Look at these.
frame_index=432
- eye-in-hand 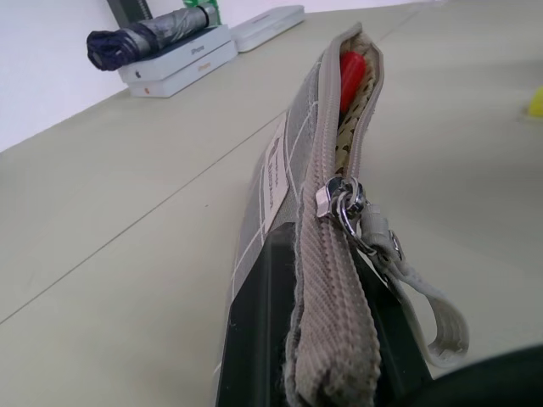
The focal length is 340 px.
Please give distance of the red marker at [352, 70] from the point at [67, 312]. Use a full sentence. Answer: The point at [67, 312] lies at a distance from the red marker at [352, 70] of about 8.4 inches.
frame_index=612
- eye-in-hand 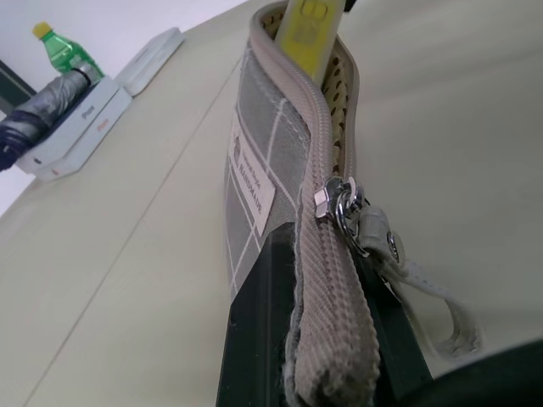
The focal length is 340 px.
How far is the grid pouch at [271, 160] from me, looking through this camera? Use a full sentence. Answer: Measured from the camera, the grid pouch at [271, 160] is 4.7 inches away.
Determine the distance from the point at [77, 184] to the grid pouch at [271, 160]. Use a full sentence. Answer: The distance of the point at [77, 184] from the grid pouch at [271, 160] is about 16.8 inches.
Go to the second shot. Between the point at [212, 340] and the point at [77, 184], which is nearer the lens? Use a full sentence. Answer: Between the point at [77, 184] and the point at [212, 340], the one more in the foreground is the point at [212, 340].
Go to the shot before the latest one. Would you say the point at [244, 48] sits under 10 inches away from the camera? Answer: No
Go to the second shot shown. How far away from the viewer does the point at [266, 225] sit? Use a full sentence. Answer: The distance from the camera to the point at [266, 225] is 4.8 inches.
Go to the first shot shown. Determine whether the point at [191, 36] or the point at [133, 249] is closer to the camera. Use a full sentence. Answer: In the comparison between the point at [191, 36] and the point at [133, 249], the closer to the camera is the point at [133, 249].
